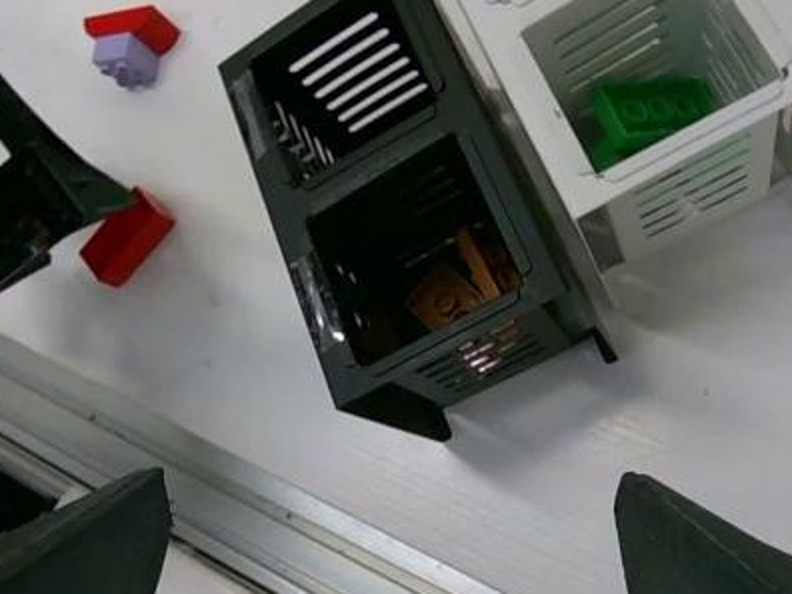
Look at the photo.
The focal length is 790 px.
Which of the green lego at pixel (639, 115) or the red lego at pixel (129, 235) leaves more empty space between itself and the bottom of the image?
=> the green lego
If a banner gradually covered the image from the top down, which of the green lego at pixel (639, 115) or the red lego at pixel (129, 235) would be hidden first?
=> the green lego
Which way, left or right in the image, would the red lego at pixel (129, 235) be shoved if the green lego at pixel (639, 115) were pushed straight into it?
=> left
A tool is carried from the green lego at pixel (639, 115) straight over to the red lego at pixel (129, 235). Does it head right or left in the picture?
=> left
